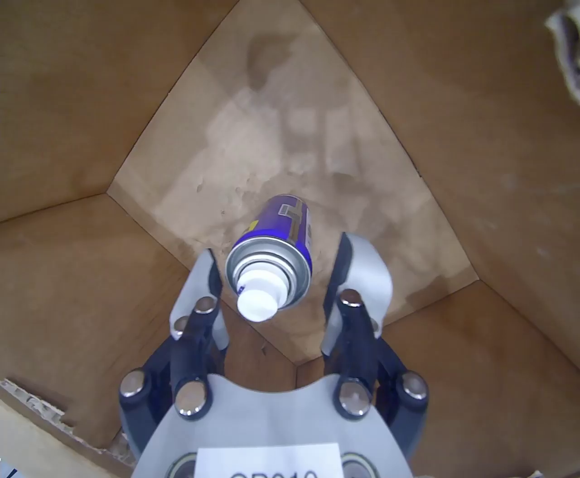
**Question:** how far away is the blue spray can at (276, 235) from the camera in this shot
Answer in a sentence.
**Answer:** The range from the camera to the blue spray can at (276, 235) is 10.6 cm.

**Question:** I want to know how far the spot at (101, 103) is from the camera. Answer in a sentence.
**Answer:** As far as I can tell, the spot at (101, 103) is 12.3 cm from the camera.

**Question:** What's the camera's distance to the box floor at (253, 149)? Answer in a sentence.
**Answer:** Seen from the camera, the box floor at (253, 149) lies at a depth of 17.9 cm.

**Question:** Is the gap between the camera and the spot at (314, 304) smaller than 10 cm? (Y/N)
**Answer:** N

**Question:** is the spot at (161, 76) nearer to camera compared to the spot at (108, 189)
(Y/N)
**Answer:** Y

**Question:** Guess how far the spot at (286, 364) is from the lens. Answer in a sentence.
**Answer:** The photo places the spot at (286, 364) at a depth of 26.5 cm.

